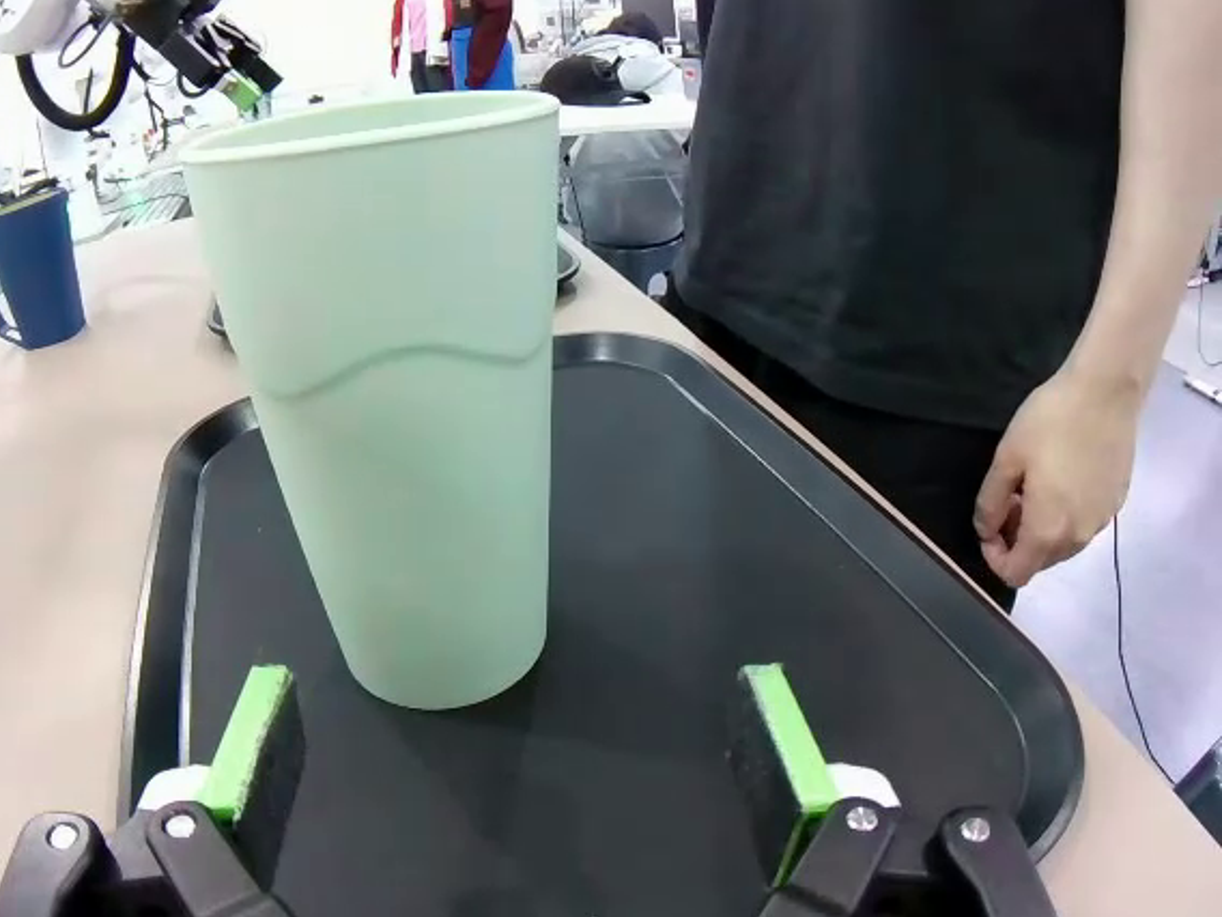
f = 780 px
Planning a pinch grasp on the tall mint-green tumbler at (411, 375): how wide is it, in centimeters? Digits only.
7.1
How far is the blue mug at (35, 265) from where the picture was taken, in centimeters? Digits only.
50.3
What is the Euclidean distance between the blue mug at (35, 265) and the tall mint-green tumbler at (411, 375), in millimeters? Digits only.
515
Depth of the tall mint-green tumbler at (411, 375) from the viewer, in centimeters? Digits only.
16.0
